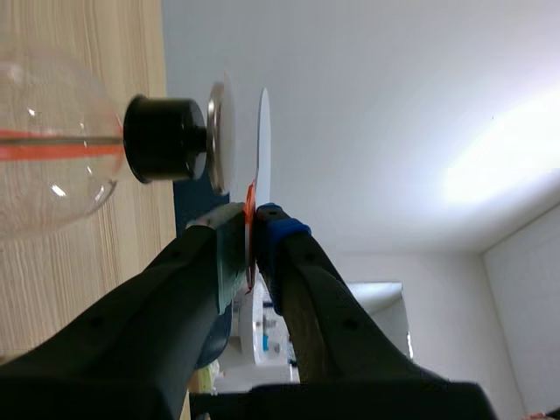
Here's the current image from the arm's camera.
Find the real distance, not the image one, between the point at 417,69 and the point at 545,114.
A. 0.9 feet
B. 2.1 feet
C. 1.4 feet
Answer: B
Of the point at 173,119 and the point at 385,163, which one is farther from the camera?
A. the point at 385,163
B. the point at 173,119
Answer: A
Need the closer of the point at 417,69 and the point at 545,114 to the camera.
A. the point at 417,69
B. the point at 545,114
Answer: A
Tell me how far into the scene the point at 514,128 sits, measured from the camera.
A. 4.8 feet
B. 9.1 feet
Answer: A
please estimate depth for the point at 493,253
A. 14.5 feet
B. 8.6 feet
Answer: B
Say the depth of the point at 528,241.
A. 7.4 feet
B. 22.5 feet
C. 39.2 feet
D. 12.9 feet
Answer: A
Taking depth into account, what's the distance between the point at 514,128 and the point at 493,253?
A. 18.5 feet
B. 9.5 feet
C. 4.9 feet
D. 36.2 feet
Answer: C
